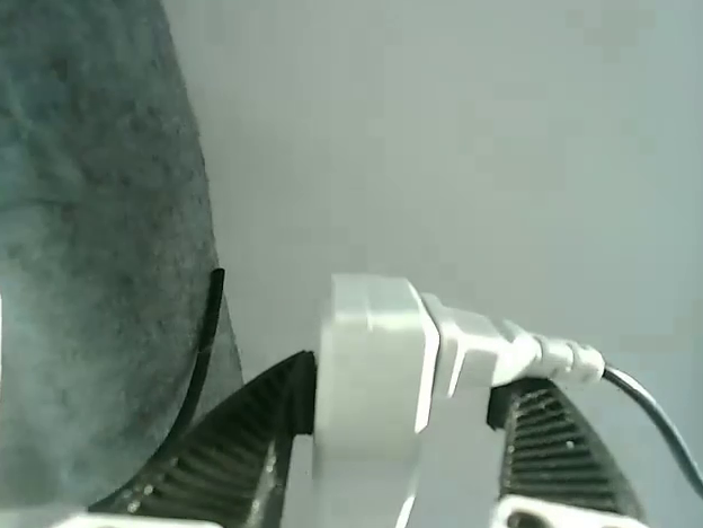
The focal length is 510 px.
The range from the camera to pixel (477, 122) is 19.3 cm.
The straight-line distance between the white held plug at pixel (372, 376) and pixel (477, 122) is 13.4 cm.
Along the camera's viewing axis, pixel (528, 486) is 8.3 cm out.
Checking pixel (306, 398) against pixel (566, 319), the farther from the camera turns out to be pixel (566, 319).
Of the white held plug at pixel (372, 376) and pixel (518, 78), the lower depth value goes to the white held plug at pixel (372, 376).
